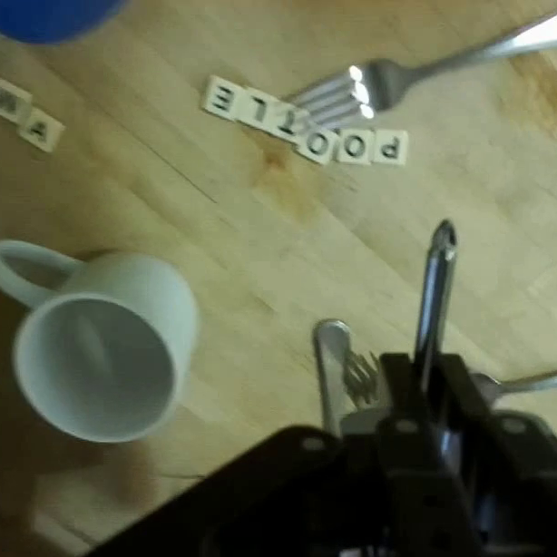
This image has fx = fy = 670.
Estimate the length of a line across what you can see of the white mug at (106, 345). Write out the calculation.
True size ≈ 8.4 cm
Endpoints: (16, 336), (191, 355)
Size in pixels = √((191 − 16)² + (355 − 336)²) = 176 px
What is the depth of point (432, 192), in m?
0.389
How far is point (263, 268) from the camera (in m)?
0.410
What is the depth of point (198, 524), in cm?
9.8
